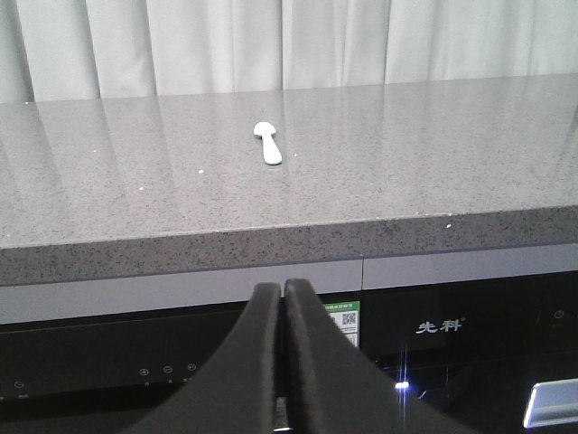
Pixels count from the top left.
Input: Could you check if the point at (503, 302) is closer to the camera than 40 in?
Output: Yep
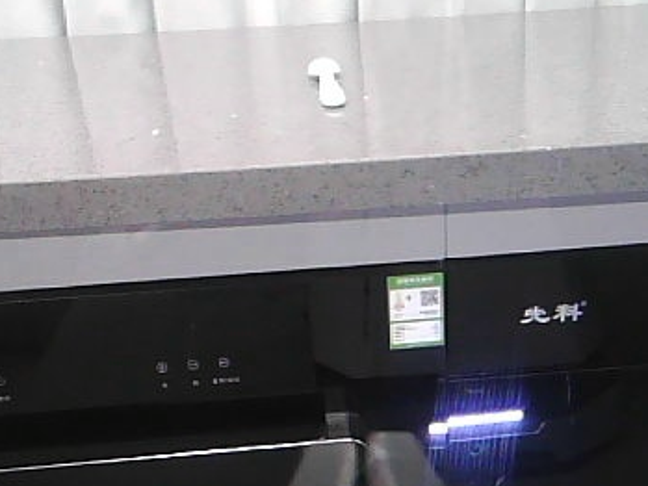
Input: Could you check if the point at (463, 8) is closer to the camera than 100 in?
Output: Yep
